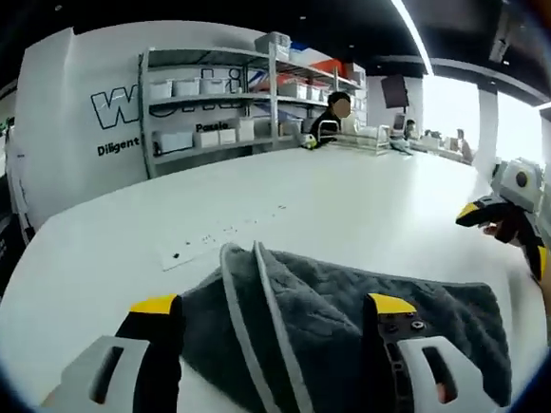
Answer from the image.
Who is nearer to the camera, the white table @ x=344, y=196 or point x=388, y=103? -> the white table @ x=344, y=196
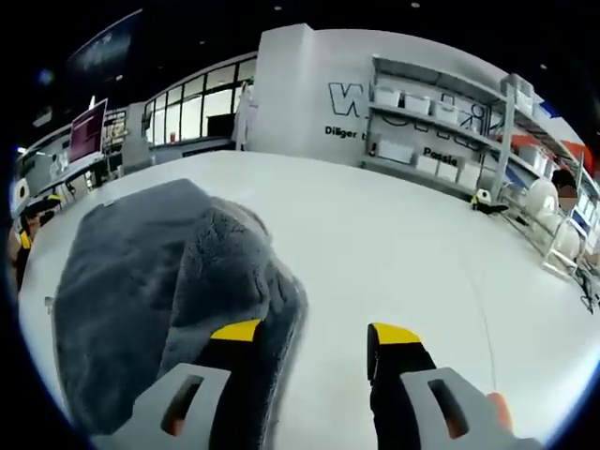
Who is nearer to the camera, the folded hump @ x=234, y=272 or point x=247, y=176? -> the folded hump @ x=234, y=272
